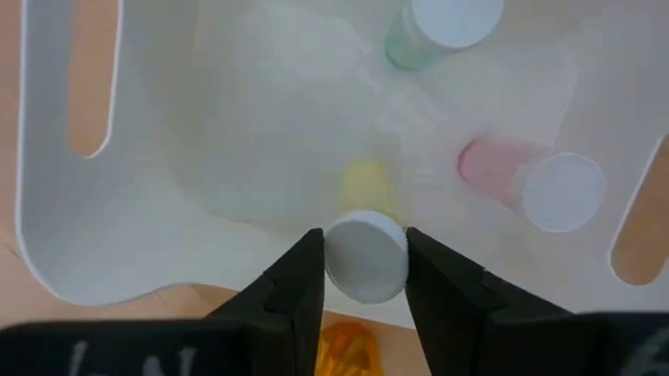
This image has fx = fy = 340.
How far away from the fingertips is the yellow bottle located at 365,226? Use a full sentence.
Distance from the claw tips to the yellow bottle located at 365,226 is estimated at 1.8 cm.
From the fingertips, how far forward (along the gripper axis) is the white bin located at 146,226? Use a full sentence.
For the fingertips to be even with the white bin located at 146,226, the arm must advance 3.0 cm.
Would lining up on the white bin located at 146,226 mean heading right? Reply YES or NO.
NO
